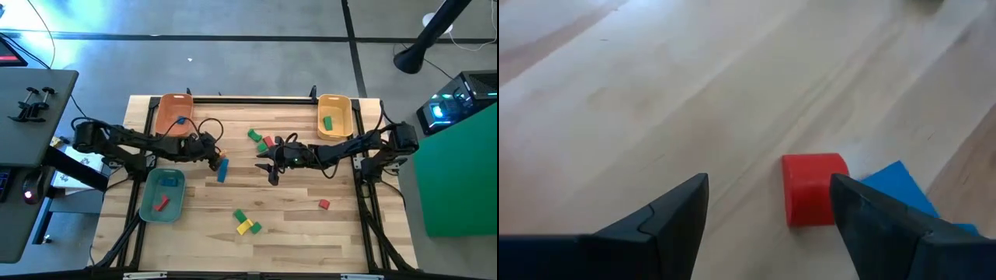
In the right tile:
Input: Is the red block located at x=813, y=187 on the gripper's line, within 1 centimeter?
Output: no
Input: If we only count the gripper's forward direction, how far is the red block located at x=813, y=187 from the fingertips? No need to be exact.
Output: 1 centimeter
